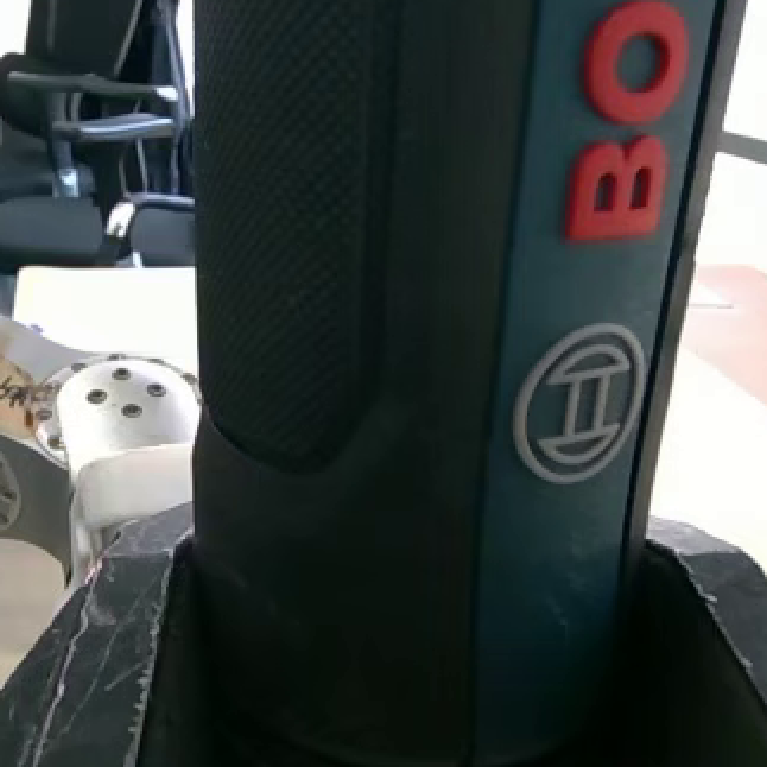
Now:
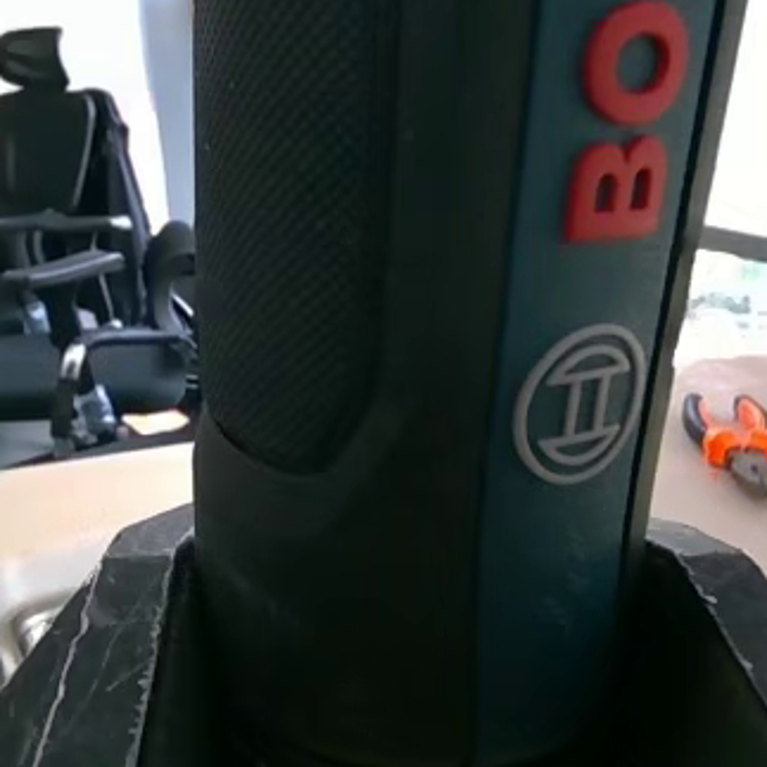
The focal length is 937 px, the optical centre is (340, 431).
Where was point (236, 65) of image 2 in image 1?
on the gripper
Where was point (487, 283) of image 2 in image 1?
on the gripper
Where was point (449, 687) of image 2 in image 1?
on the gripper
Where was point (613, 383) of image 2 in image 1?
on the gripper
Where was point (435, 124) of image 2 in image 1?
on the gripper
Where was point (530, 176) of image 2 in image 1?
on the gripper
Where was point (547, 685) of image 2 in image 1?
on the gripper
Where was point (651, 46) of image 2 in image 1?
on the gripper
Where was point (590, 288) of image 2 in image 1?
on the gripper
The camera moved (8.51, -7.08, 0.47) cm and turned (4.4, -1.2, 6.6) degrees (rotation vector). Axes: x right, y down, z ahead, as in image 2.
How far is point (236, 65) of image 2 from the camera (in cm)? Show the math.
In image 1: it moves with the camera, so can't triangulate
Depth by eye ~ 6.0 cm
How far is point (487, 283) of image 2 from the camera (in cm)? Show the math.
In image 1: it moves with the camera, so can't triangulate
Depth by eye ~ 5.7 cm
